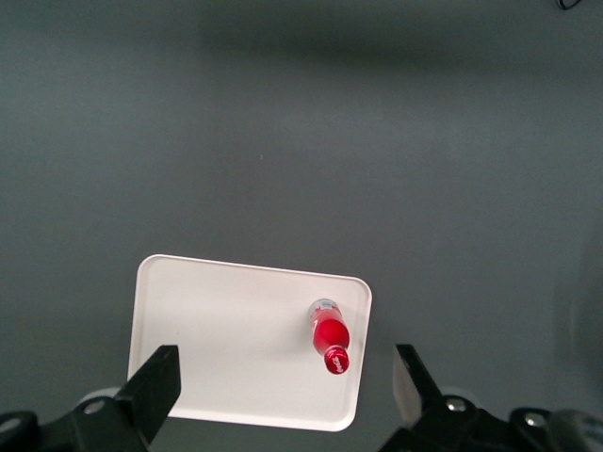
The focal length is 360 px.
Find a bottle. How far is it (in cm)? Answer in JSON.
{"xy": [330, 331], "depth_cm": 45.1}
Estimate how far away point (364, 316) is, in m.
0.60
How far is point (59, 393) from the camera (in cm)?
58.3
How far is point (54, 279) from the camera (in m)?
0.57
